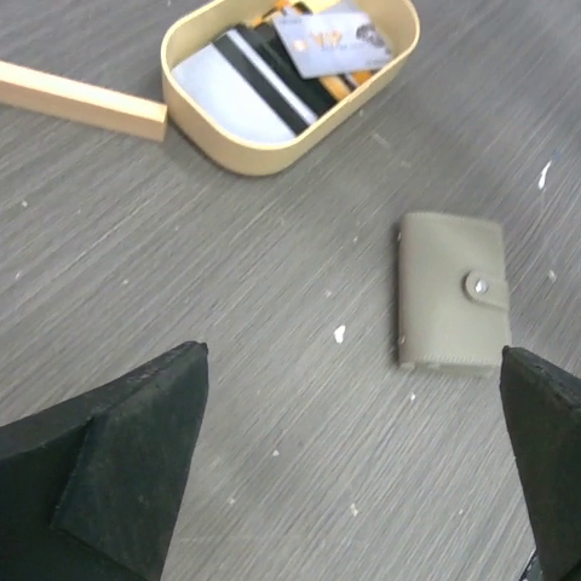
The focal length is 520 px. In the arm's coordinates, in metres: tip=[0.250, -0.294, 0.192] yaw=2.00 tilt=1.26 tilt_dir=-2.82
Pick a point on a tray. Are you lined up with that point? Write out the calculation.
Tray: at (249, 157)
Spot straight below the gripper: (255, 425)
Gap right in the picture ≈ -0.020 m
Gap up in the picture ≈ 0.152 m
Picture right, in the arm's axes = (cos(yaw), sin(yaw)) = (cos(2.00), sin(2.00)) = (-0.416, 0.909)
Picture up, in the arm's axes = (-sin(yaw), cos(yaw)) = (-0.909, -0.416)
Move = gap right · picture right + gap up · picture up = -0.020 · (-0.416, 0.909) + 0.152 · (-0.909, -0.416) = (-0.130, -0.081) m
New position = tip + move = (0.250, -0.294) + (-0.130, -0.081) = (0.120, -0.375) m
Length of the move = √((-0.130)² + (-0.081)²) = 0.153 m
Lined up (within 0.02 m)? 0.153 ≥ 0.02, so no
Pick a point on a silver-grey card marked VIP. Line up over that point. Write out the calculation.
Silver-grey card marked VIP: at (334, 42)
Spot straight below the gripper: (255, 425)
Gap right in the picture ≈ 0.031 m
Gap up in the picture ≈ 0.270 m
Picture right, in the arm's axes = (cos(yaw), sin(yaw)) = (cos(2.00), sin(2.00)) = (-0.416, 0.909)
Picture up, in the arm's axes = (-sin(yaw), cos(yaw)) = (-0.909, -0.416)
Move = gap right · picture right + gap up · picture up = 0.031 · (-0.416, 0.909) + 0.270 · (-0.909, -0.416) = (-0.258, -0.084) m
New position = tip + move = (0.250, -0.294) + (-0.258, -0.084) = (-0.008, -0.378) m
Length of the move = √((-0.258)² + (-0.084)²) = 0.271 m
Lined up before moving (within 0.02 m)? 0.271 ≥ 0.02, so no
